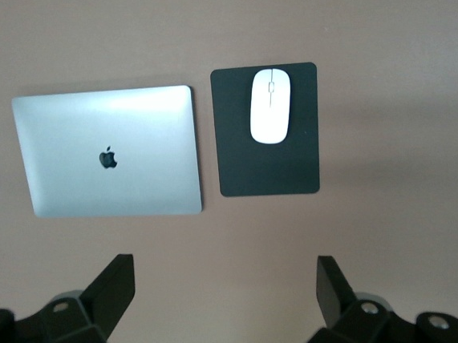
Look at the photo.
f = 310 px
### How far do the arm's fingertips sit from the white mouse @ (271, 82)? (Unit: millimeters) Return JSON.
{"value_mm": 344}

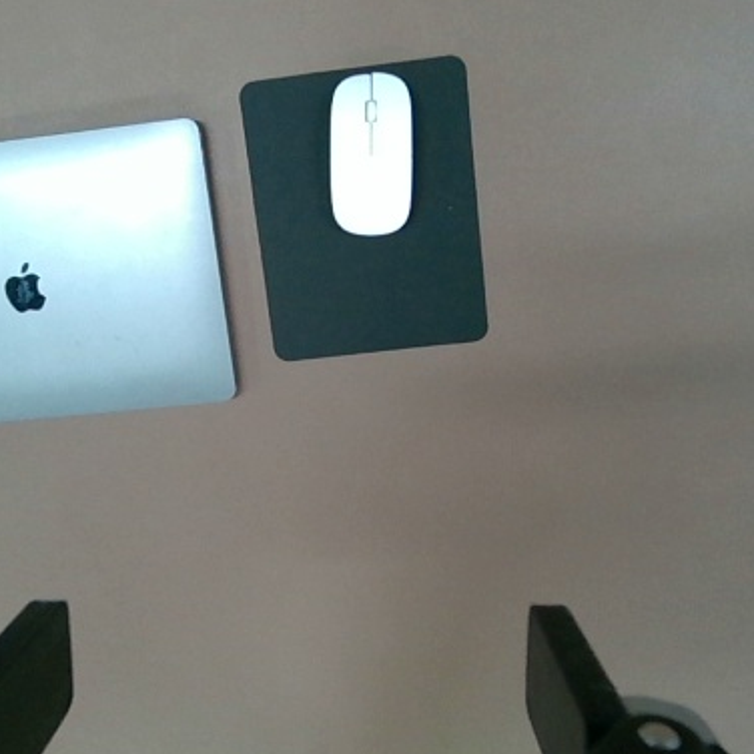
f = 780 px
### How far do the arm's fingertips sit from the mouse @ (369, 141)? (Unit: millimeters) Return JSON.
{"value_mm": 436}

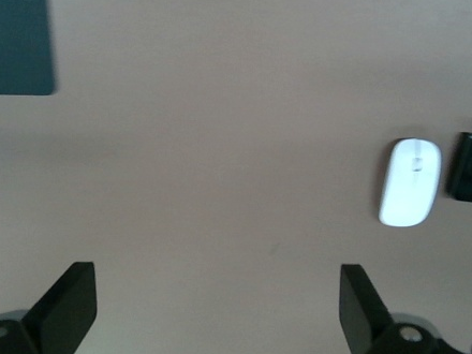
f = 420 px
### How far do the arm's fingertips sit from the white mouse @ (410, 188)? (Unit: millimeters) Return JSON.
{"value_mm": 378}

